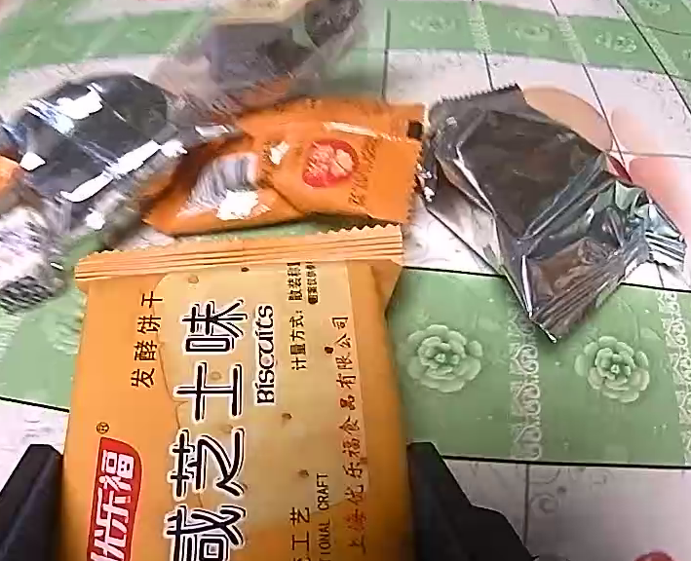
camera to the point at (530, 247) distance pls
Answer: roughly 0.147 meters
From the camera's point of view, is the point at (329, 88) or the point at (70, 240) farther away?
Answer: the point at (329, 88)
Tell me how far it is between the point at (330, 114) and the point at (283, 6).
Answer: roughly 0.041 meters
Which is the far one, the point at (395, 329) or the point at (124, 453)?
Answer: the point at (395, 329)
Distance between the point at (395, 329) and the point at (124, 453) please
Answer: roughly 0.082 meters
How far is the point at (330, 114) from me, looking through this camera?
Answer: roughly 0.184 meters
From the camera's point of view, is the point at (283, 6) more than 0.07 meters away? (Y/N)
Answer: Y
